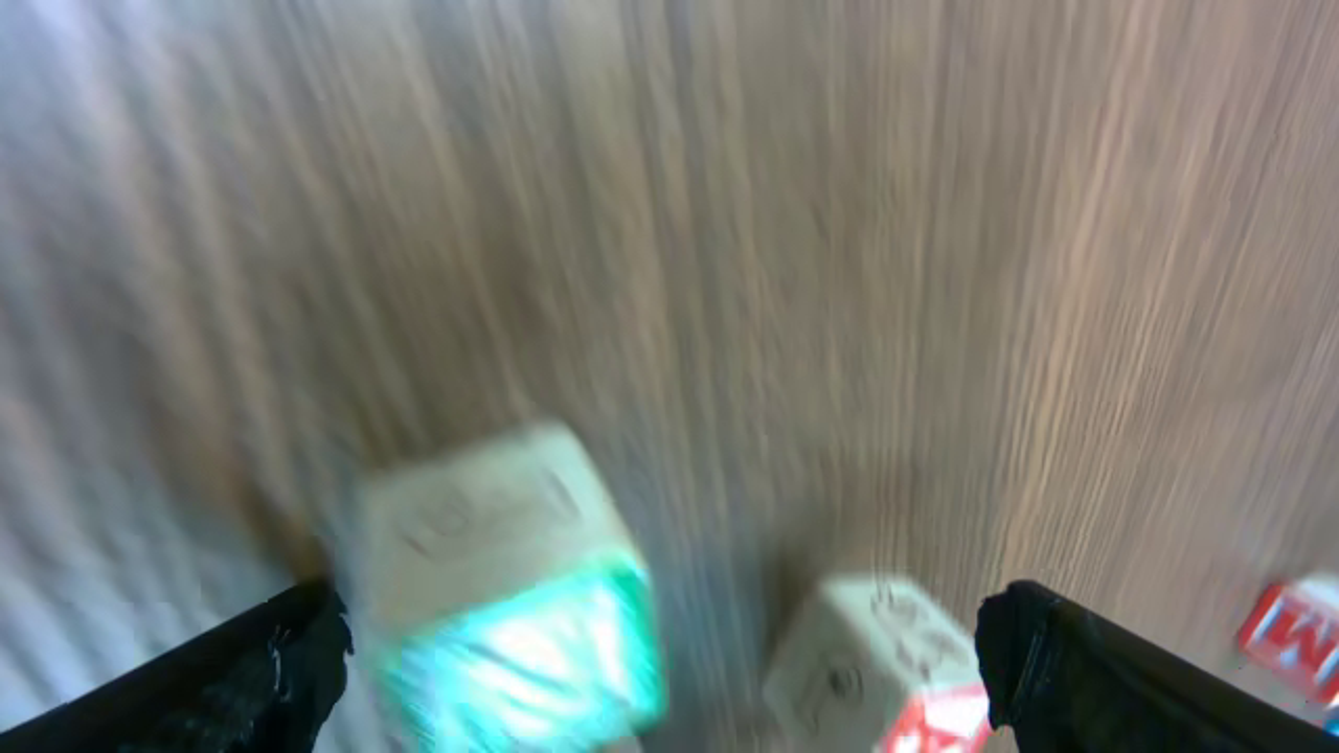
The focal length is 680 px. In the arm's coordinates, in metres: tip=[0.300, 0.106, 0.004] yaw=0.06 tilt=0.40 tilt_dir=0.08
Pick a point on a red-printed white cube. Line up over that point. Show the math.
Red-printed white cube: at (869, 670)
Spot straight below the gripper: (615, 530)
Offset right in the image ≈ 0.039 m
Offset up in the image ≈ -0.026 m
Image right, in the arm's axes = (cos(yaw), sin(yaw)) = (cos(0.06), sin(0.06)) = (0.998, 0.060)
Image up, in the arm's axes = (-sin(yaw), cos(yaw)) = (-0.060, 0.998)
Move = offset right · image right + offset up · image up = 0.039 · (0.998, 0.060) + (-0.026) · (-0.060, 0.998) = (0.040, -0.024) m
New position = tip + move = (0.300, 0.106) + (0.040, -0.024) = (0.340, 0.082) m
Length of the move = √(0.040² + (-0.024)²) = 0.047 m
Lined up before the move (within 0.02 m)? 0.047 ≥ 0.02, so no
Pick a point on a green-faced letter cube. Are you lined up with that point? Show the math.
Green-faced letter cube: at (505, 597)
Spot straight below the gripper: (615, 530)
Offset right in the image ≈ -0.022 m
Offset up in the image ≈ 0.019 m, after correcting for the viewing angle (in raw pixels, the point is below the landing spot)
Image right, in the arm's axes = (cos(yaw), sin(yaw)) = (cos(0.06), sin(0.06)) = (0.998, 0.060)
Image up, in the arm's axes = (-sin(yaw), cos(yaw)) = (-0.060, 0.998)
Move = offset right · image right + offset up · image up = -0.022 · (0.998, 0.060) + 0.019 · (-0.060, 0.998) = (-0.023, 0.018) m
New position = tip + move = (0.300, 0.106) + (-0.023, 0.018) = (0.277, 0.124) m
Length of the move = √((-0.023)² + 0.018²) = 0.029 m
Lined up (within 0.02 m)? 0.029 ≥ 0.02, so no
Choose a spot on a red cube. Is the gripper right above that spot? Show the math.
Red cube: at (1298, 630)
Spot straight below the gripper: (615, 530)
Offset right in the image ≈ 0.246 m
Offset up in the image ≈ -0.108 m
Image right, in the arm's axes = (cos(yaw), sin(yaw)) = (cos(0.06), sin(0.06)) = (0.998, 0.060)
Image up, in the arm's axes = (-sin(yaw), cos(yaw)) = (-0.060, 0.998)
Move = offset right · image right + offset up · image up = 0.246 · (0.998, 0.060) + (-0.108) · (-0.060, 0.998) = (0.252, -0.093) m
New position = tip + move = (0.300, 0.106) + (0.252, -0.093) = (0.552, 0.013) m
Length of the move = √(0.252² + (-0.093)²) = 0.269 m
Lined up (within 0.02 m)? 0.269 ≥ 0.02, so no
